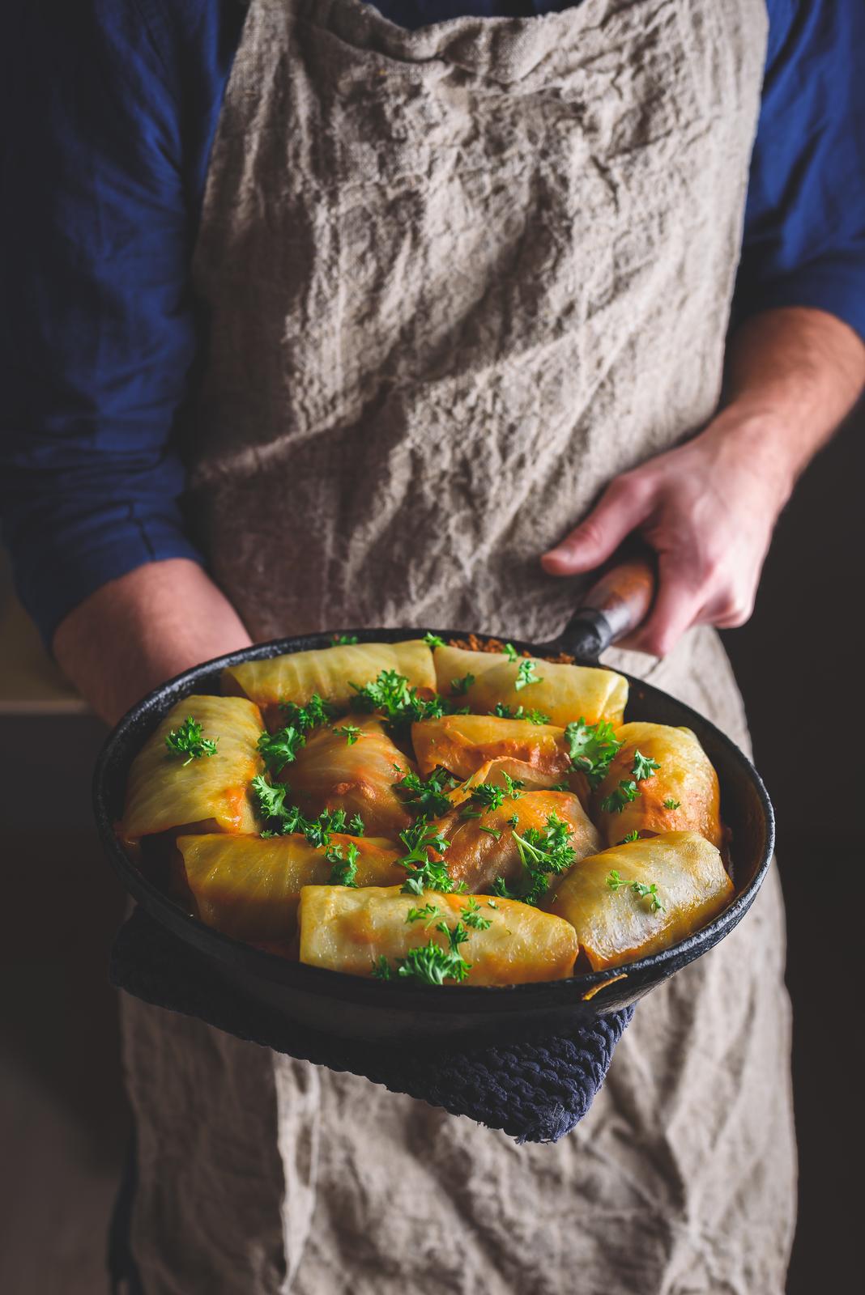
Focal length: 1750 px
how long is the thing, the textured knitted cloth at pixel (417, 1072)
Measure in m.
Around 0.209 m long.
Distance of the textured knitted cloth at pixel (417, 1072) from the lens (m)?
I'd say 0.725 m.
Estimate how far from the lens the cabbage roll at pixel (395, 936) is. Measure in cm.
About 70.9 cm from the camera.
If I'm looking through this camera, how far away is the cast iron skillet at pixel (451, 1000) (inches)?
It's roughly 26.7 in from the lens.
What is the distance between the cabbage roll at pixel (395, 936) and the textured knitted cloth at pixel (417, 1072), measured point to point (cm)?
~6.2 cm
